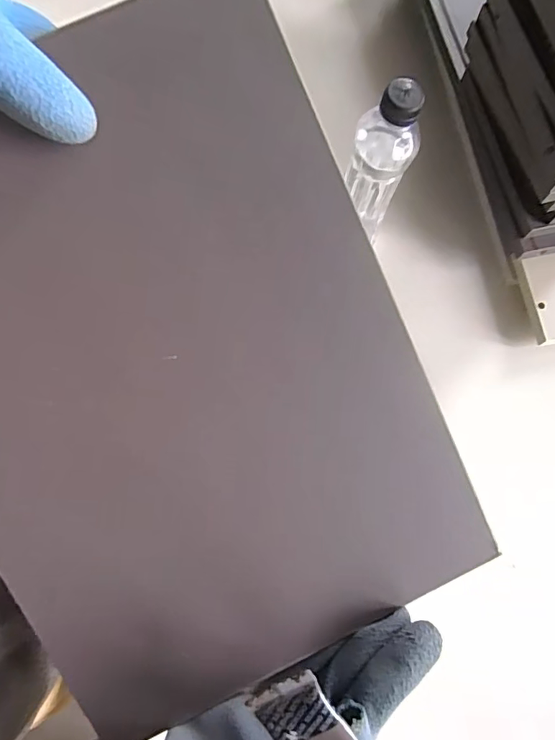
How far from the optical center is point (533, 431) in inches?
24.64

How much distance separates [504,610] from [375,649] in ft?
1.51

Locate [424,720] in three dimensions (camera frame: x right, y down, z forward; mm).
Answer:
(177, 423, 526)

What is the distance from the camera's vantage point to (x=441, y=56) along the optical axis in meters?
0.80

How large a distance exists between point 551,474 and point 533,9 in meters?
0.55

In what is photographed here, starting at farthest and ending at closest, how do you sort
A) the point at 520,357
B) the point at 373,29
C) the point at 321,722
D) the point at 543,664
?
1. the point at 373,29
2. the point at 520,357
3. the point at 543,664
4. the point at 321,722

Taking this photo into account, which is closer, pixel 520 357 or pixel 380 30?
pixel 520 357

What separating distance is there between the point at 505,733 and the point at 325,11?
1.06 meters

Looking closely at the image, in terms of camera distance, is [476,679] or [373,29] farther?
[373,29]

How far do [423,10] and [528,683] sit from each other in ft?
3.29

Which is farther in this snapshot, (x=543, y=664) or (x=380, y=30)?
(x=380, y=30)

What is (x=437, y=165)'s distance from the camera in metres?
0.74

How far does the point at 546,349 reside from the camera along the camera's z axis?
671mm

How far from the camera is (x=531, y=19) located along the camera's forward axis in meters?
0.60

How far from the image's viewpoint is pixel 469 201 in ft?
2.42

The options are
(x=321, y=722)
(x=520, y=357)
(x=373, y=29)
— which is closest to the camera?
(x=321, y=722)

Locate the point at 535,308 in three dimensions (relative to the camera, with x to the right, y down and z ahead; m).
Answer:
(0.347, -0.076, 0.654)

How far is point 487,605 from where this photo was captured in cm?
56.3

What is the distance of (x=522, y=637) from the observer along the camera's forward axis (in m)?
0.54

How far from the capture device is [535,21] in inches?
23.58

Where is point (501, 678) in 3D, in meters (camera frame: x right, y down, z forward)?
(0.269, 0.372, 0.530)

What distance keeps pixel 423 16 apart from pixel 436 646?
37.47 inches
